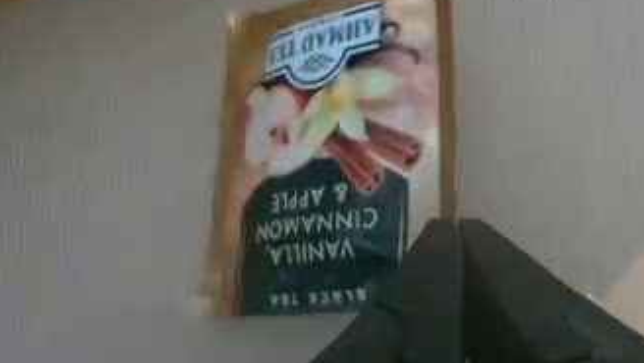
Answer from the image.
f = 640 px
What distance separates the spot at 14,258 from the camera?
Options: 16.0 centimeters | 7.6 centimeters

16.0 centimeters

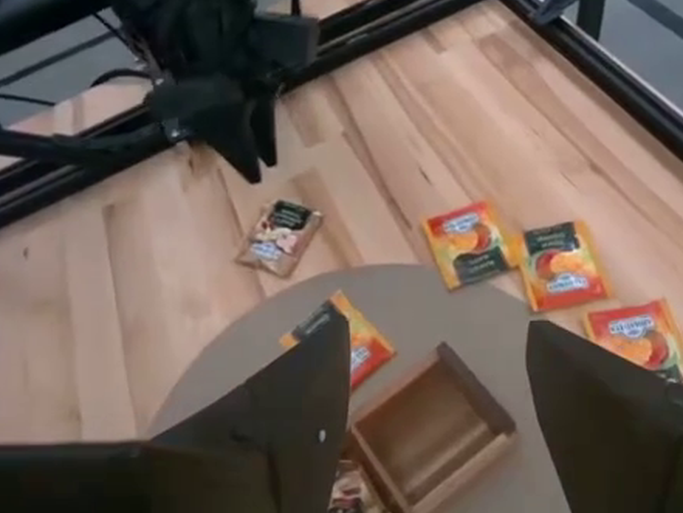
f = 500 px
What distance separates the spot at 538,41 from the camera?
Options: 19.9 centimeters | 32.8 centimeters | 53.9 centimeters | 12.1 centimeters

53.9 centimeters

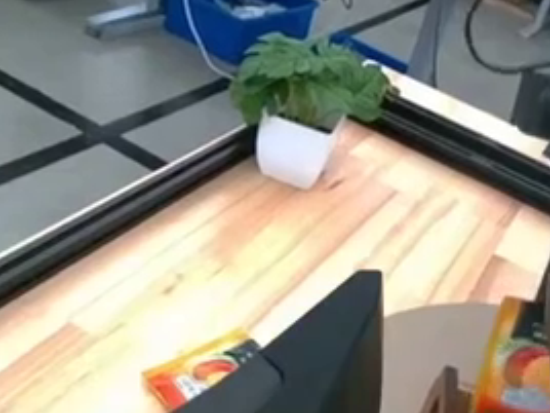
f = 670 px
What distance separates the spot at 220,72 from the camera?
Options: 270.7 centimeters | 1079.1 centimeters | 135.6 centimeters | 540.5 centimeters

270.7 centimeters

